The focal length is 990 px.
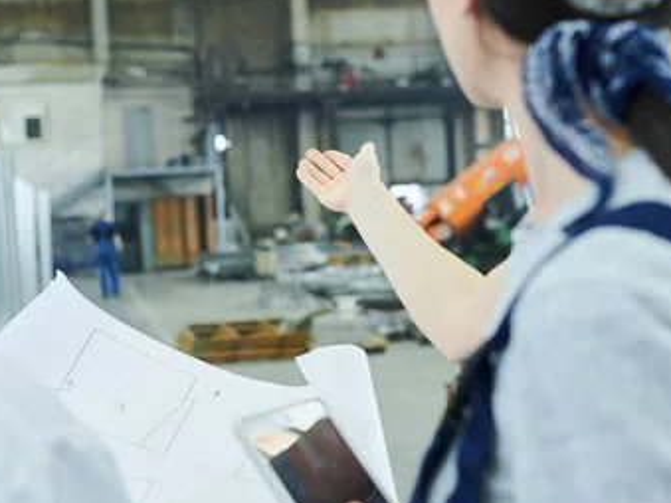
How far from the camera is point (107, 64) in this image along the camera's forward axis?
1821cm

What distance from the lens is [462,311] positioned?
4.95ft

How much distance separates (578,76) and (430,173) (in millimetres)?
19222

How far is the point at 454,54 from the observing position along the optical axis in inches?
38.4

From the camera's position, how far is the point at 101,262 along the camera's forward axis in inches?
543

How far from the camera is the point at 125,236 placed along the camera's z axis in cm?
1813

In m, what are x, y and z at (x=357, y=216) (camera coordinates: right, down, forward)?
(0.04, -0.06, 1.64)

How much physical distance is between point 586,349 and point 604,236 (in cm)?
9

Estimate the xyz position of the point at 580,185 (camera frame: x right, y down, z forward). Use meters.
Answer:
(0.21, -0.06, 0.86)

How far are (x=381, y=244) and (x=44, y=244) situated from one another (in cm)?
877

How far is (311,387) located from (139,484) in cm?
29

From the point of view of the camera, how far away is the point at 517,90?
3.08 feet

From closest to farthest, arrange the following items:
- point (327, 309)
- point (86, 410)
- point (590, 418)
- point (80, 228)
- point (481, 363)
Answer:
point (590, 418) < point (481, 363) < point (86, 410) < point (327, 309) < point (80, 228)

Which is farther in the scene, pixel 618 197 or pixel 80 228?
pixel 80 228

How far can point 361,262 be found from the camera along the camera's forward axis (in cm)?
1312

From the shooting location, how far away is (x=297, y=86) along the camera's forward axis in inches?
748

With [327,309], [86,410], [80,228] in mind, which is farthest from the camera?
[80,228]

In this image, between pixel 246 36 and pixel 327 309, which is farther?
pixel 246 36

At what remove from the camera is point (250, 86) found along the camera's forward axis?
1861cm

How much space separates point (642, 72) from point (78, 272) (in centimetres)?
1707

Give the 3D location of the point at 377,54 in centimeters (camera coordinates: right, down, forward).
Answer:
(80, -382, 1930)

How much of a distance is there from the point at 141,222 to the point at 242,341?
32.0ft
